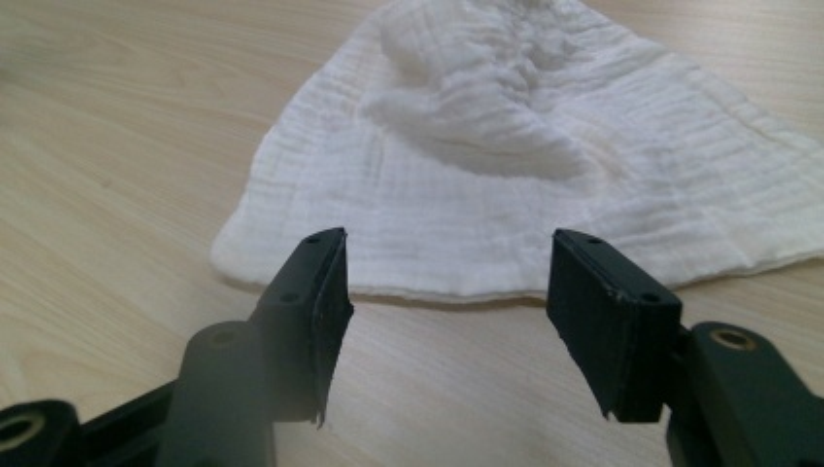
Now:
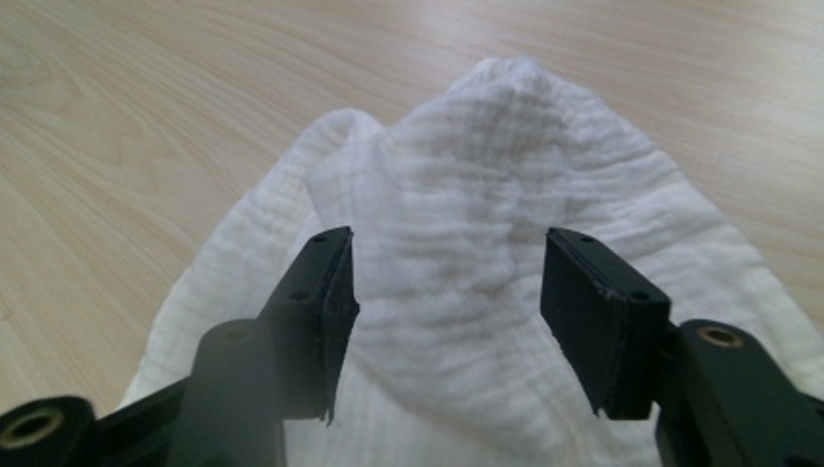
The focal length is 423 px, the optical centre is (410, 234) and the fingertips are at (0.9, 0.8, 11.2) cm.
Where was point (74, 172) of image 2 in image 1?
[142, 96]
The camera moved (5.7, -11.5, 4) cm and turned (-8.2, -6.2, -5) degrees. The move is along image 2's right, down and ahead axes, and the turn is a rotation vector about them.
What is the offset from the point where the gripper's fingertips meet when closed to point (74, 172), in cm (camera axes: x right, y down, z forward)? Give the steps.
Match in image 1: (142, 96)
Lens distortion: small
Without the rotation = (142, 96) rotated by (8.2, 6.2, 5) degrees = (204, 15)
Parallax in y = 15 - 172 = -157 px
Pixels from centre = 15 - 234 = -219 px
Depth = (focal length * move down - pixels from centre * move ahead) / parallax = (423 * (-11.5) - (-219) * 4) / (-157) = (-4864.5 - (-876)) / (-157) = -3988.5 / (-157) = 25.4 cm
Right of the camera ~ -20.4 cm
Down from the camera ~ -3.8 cm
From the fingertips = (right, down, depth) - fingertips = (-20.4, -3.8, 25.4) - (0.9, 0.8, 11.2) = (-21.3, -4.6, 14.2) cm
Would the fingertips close on that exact spot? no
